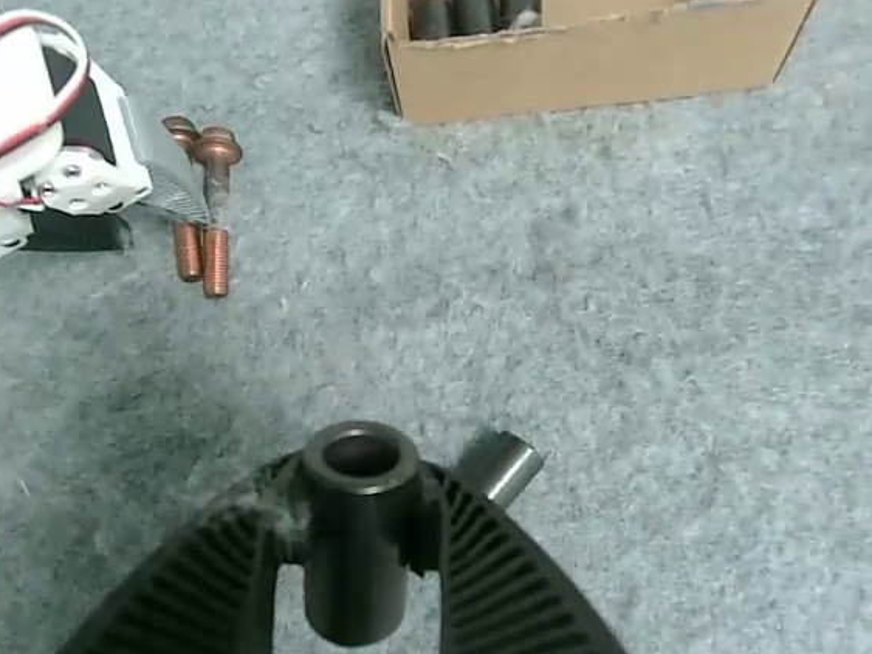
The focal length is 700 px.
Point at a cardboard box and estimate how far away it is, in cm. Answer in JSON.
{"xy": [621, 37], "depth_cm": 26.4}
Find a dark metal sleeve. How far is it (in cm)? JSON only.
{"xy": [361, 464], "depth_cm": 12.3}
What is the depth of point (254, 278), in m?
0.278
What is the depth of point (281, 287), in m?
0.275
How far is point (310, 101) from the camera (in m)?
0.311
